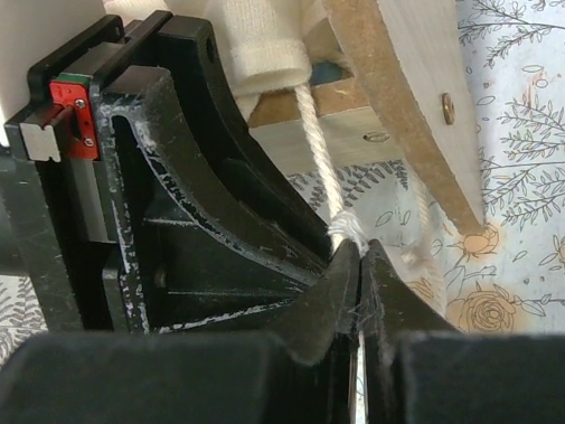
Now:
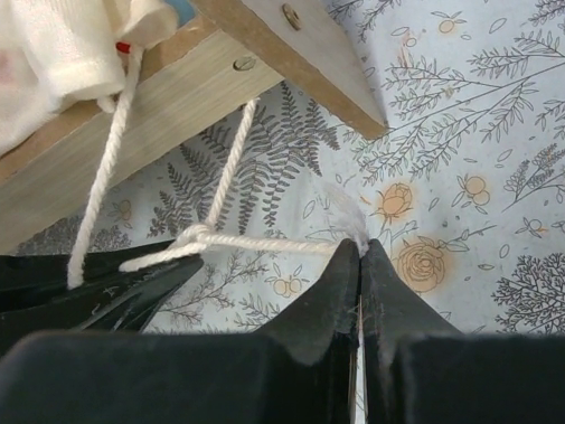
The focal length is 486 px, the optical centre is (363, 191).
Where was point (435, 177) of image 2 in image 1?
[529, 229]
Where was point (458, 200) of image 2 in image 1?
[547, 261]
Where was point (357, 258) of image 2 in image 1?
on the gripper
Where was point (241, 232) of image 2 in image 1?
hidden
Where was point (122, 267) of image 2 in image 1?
hidden
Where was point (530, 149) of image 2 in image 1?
out of view
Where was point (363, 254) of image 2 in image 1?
on the gripper
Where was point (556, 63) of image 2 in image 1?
out of view
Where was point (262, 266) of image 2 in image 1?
hidden
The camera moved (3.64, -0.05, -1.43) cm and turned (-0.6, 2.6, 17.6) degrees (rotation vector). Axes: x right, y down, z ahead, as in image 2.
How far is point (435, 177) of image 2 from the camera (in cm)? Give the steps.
In image 1: (529, 229)
Lens distortion: small
Without the rotation = (529, 229) rotated by (0.6, -2.6, -17.6) degrees = (508, 176)
Shift in x = 508 − 435 = 73 px
Pixels from centre = 508 − 363 = 145 px
Depth = (focal length × move right − pixels from centre × move ahead) / shift = (486 × 3.64 − 145 × (-1.43)) / 73 = (1769.04 − (-207.35)) / 73 = 1976.39 / 73 = 27.1 cm
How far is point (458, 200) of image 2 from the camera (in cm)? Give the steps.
In image 1: (547, 261)
Lens distortion: small
Without the rotation = (547, 261) rotated by (0.6, -2.6, -17.6) degrees = (534, 200)
Shift in x = 534 − 458 = 76 px
Pixels from centre = 534 − 363 = 171 px
Depth = (focal length × move right − pixels from centre × move ahead) / shift = (486 × 3.64 − 171 × (-1.43)) / 76 = (1769.04 − (-244.53)) / 76 = 2013.57 / 76 = 26.5 cm
